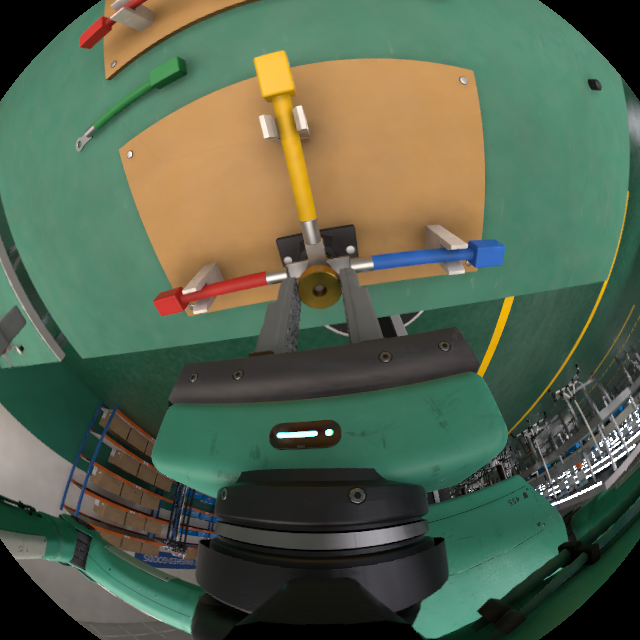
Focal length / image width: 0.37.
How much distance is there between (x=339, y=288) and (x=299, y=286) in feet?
0.087

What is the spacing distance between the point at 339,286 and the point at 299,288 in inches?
1.05

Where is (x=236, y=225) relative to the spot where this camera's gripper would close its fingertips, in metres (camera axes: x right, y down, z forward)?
(-0.077, -0.063, 0.032)

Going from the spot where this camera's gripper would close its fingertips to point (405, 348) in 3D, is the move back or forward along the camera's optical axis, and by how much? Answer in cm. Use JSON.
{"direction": "back", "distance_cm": 9.0}

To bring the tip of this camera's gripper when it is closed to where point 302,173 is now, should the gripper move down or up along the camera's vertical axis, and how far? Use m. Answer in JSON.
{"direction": "up", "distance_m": 0.068}

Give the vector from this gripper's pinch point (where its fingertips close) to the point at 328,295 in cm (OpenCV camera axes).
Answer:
(0.6, 0.8, -0.5)

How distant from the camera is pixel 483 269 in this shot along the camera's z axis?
0.227m

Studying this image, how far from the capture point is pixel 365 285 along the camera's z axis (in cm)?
24.5

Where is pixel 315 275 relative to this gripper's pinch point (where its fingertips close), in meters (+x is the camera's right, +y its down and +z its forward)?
(-0.003, -0.004, -0.015)

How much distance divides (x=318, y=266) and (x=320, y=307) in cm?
2.9

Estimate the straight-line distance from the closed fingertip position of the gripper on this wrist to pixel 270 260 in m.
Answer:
0.080

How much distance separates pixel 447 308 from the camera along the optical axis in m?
1.300

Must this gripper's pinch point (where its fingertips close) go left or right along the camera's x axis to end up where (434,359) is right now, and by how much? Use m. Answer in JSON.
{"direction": "right", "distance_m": 0.036}

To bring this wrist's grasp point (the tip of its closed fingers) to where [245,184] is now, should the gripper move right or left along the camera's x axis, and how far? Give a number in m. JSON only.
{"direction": "left", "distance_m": 0.064}

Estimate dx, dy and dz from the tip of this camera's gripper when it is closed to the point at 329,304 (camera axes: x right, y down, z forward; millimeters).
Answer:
(7, 14, 0)

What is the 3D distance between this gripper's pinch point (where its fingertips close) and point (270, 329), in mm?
61

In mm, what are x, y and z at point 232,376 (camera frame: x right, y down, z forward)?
(-31, 20, 77)

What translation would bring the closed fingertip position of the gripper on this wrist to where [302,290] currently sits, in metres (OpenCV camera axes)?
(-0.012, 0.005, -0.008)

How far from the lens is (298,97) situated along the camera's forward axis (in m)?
0.125

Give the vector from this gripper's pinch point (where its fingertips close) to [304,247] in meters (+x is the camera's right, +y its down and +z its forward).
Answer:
(-0.013, -0.035, 0.022)
